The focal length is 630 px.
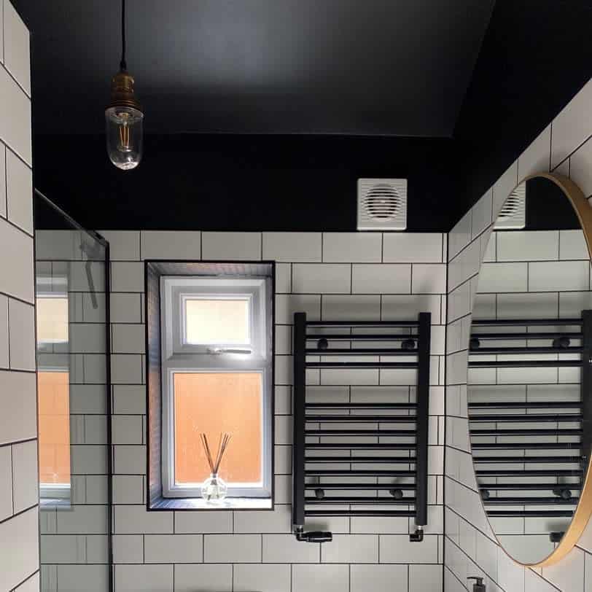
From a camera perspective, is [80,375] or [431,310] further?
[431,310]

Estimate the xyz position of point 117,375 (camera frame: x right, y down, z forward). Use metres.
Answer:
(-0.66, 0.29, 2.33)

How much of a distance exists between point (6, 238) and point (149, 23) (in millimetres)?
968

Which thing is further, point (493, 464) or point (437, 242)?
point (437, 242)

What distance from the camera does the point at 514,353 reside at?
1.46 meters

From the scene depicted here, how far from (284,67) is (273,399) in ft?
3.86

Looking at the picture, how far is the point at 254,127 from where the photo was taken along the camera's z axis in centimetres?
234

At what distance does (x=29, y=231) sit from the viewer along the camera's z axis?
142 cm

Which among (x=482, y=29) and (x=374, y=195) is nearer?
(x=482, y=29)

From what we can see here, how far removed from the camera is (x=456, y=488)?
216 cm

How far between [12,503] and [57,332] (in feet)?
1.77

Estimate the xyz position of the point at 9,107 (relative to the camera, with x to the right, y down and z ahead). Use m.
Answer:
(-0.59, -0.39, 1.30)

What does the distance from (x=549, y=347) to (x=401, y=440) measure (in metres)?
1.13

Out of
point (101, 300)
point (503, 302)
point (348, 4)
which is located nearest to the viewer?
point (503, 302)

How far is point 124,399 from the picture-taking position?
2.33 meters

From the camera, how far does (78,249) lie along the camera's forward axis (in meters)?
1.96

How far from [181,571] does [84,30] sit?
1.89 meters

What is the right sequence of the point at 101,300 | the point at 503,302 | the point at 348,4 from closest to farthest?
the point at 503,302 → the point at 348,4 → the point at 101,300

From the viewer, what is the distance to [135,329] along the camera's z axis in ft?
7.66

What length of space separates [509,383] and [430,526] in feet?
3.46

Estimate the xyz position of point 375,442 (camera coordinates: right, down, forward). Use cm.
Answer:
(29, 55, 233)

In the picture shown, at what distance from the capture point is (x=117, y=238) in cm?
233

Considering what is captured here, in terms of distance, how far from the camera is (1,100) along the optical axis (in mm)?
1261
